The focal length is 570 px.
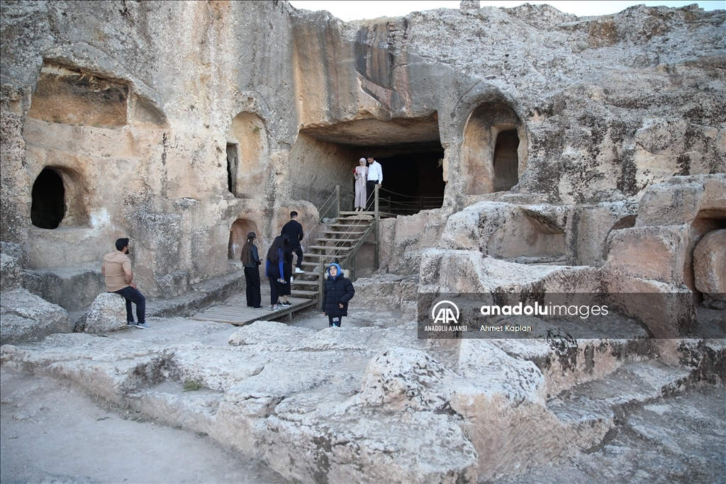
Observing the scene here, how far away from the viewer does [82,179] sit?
790cm

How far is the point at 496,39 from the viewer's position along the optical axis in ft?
30.2

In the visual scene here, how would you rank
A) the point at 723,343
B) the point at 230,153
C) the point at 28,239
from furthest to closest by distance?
the point at 230,153, the point at 28,239, the point at 723,343

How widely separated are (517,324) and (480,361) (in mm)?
907

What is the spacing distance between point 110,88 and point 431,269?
5369 millimetres

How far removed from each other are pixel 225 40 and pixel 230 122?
1240mm

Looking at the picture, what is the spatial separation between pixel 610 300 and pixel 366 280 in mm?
4181

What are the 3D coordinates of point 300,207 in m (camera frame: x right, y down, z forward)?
(-1.12, -0.62, 10.27)

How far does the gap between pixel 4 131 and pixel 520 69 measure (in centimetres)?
695

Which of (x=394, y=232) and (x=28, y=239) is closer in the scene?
(x=28, y=239)

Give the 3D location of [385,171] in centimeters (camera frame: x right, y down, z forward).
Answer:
(57, -179, 1466)

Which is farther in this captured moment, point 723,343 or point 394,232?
point 394,232

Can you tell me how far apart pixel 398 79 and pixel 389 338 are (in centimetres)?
620

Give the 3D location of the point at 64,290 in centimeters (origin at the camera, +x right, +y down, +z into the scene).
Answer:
(-363, 59, 696)

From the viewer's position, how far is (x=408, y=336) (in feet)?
15.9

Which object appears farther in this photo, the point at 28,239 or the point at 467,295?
the point at 28,239

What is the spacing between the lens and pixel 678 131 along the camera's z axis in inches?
277

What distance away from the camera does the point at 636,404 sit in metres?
4.05

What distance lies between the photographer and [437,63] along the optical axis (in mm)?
9453

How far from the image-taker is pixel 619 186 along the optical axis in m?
7.42

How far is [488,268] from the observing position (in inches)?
193

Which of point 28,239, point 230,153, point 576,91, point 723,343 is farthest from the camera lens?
point 230,153

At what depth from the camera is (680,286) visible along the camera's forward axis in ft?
15.6
